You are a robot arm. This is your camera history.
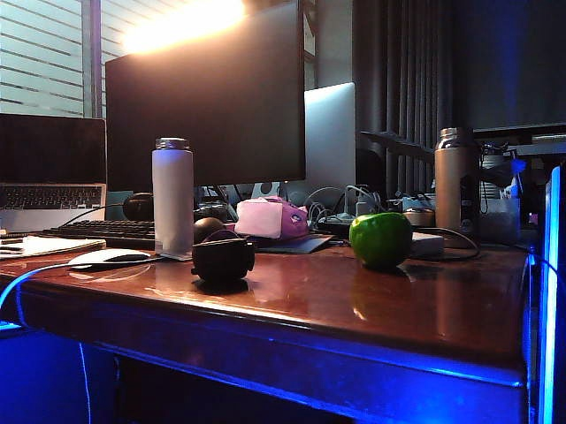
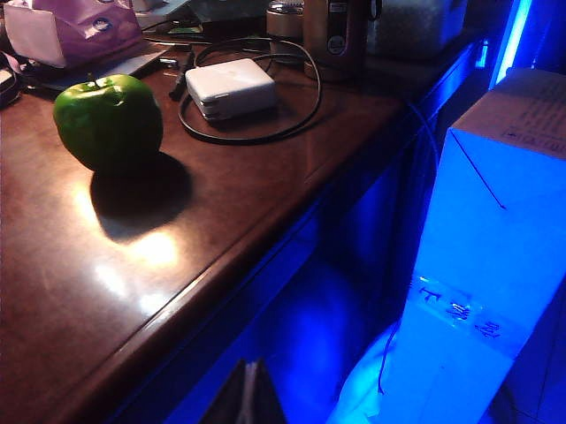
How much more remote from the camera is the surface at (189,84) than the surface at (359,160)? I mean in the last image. 7.1 cm.
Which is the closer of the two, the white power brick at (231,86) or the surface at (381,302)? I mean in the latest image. The white power brick at (231,86).
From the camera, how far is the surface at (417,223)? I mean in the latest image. 84.7 cm.
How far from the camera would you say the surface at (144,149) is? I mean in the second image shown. 32.2 cm.
